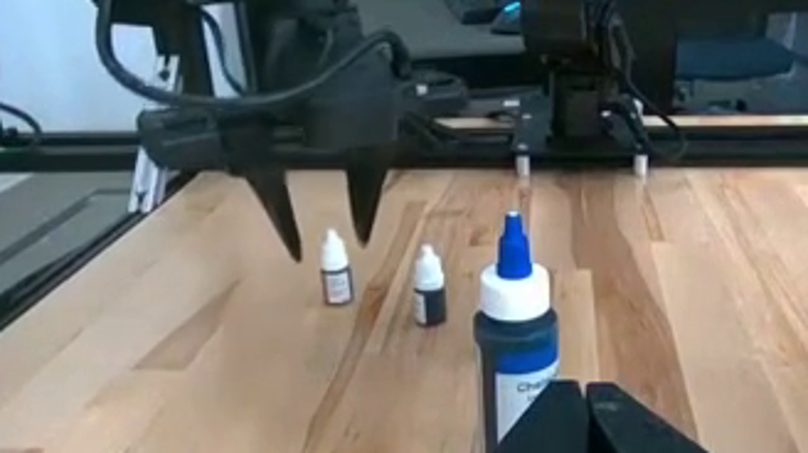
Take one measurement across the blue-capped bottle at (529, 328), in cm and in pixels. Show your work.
Actual span ≈ 3.2 cm
Endpoints: (477, 334), (558, 326)
Apparent span = √((558 - 477)² + (334 - 326)²) = 81 px
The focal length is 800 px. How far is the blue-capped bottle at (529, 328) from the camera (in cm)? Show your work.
Distance from the camera = focal length · actual span / apparent span = 800 · 3.2 / 81 = 31.6 cm
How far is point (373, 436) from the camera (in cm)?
38.2
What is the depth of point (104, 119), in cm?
354.8
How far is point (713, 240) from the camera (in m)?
0.586
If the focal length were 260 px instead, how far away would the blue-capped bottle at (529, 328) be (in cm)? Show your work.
Distance from the camera = focal length · actual span / apparent span = 260 · 3.2 / 81 = 10.3 cm
